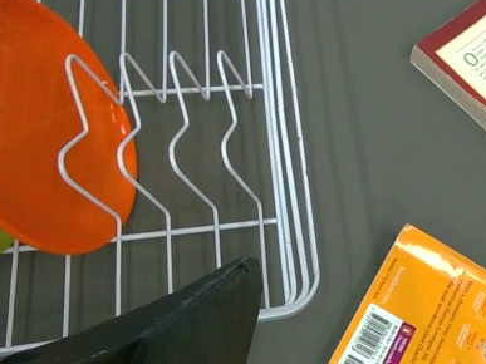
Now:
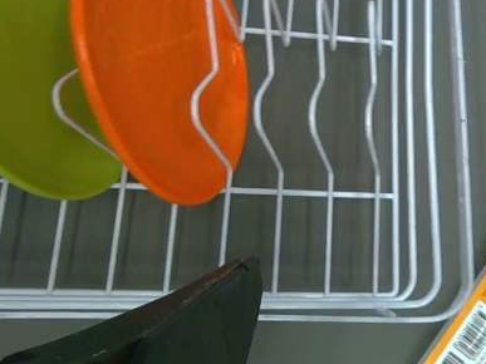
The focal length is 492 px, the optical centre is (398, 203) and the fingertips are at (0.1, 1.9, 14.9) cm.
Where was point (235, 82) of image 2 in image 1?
[114, 142]
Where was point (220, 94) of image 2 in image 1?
[98, 154]
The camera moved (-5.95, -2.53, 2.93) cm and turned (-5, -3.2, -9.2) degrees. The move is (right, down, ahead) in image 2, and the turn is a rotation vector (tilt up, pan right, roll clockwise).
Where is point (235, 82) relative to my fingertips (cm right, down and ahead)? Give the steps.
In image 1: (114, 142)
Lens distortion: small
Without the rotation = (114, 142) rotated by (5, 3.2, 9.2) degrees = (161, 58)
Parallax in x = 161 − 235 = -74 px
Pixels from centre = 161 − 398 = -237 px
Depth = (focal length × move right − pixels from centre × move ahead) / parallax = (492 × (-5.95) − (-237) × 2.93) / (-74) = (-2927.4 − (-694.41)) / (-74) = -2232.99 / (-74) = 30.2 cm
Right of the camera = (x − centre x) × depth / focal length = (235 − 398) × 30.2 / 492 = -10.0 cm
Down from the camera = (y − centre y) × depth / focal length = (82 − 203) × 30.2 / 492 = -7.4 cm
From the fingertips = (right, down, depth) − fingertips = (-10.0, -7.4, 30.2) − (0.1, 1.9, 14.9) = (-10.1, -9.3, 15.3) cm
Between the fingers? no
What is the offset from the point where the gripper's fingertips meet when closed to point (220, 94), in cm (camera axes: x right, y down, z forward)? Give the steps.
In image 1: (98, 154)
Lens distortion: small
Without the rotation = (98, 154) rotated by (5, 3.2, 9.2) degrees = (145, 68)
Parallax in x = 145 − 220 = -75 px
Pixels from centre = 145 − 398 = -253 px
Depth = (focal length × move right − pixels from centre × move ahead) / parallax = (492 × (-5.95) − (-253) × 2.93) / (-75) = (-2927.4 − (-741.29)) / (-75) = -2186.11 / (-75) = 29.1 cm
Right of the camera = (x − centre x) × depth / focal length = (220 − 398) × 29.1 / 492 = -10.5 cm
Down from the camera = (y − centre y) × depth / focal length = (94 − 203) × 29.1 / 492 = -6.4 cm
From the fingertips = (right, down, depth) − fingertips = (-10.5, -6.4, 29.1) − (0.1, 1.9, 14.9) = (-10.6, -8.3, 14.2) cm
Between the fingers? no
